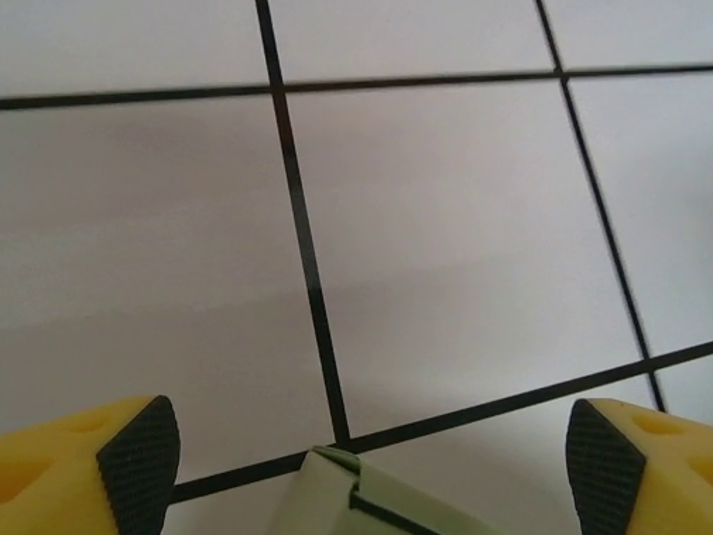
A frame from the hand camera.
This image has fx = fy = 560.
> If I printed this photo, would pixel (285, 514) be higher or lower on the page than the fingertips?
lower
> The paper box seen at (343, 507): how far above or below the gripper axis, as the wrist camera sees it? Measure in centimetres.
down by 5
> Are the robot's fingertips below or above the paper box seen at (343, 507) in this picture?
above
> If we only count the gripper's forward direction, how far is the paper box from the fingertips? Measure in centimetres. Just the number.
2
